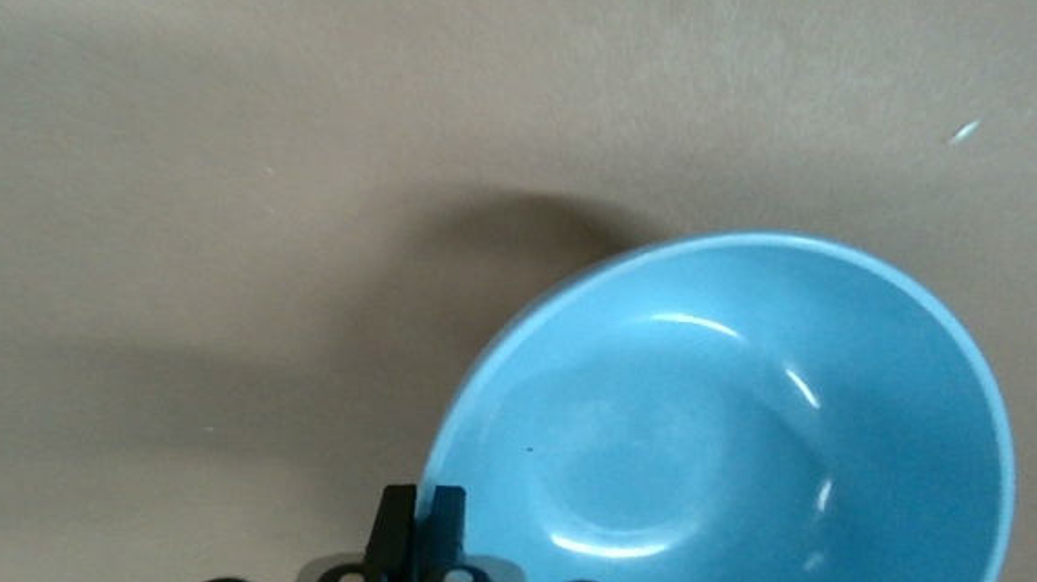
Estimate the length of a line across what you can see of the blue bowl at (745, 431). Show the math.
Real span: about 12.6 cm
Edge pixels: (491, 344), (1004, 546)
Span in the image = sqrt((1004 - 491)^2 + (546 - 344)^2) = 551 px
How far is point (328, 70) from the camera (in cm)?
17.9
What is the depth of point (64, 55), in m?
0.172
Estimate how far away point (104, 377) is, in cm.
19.7
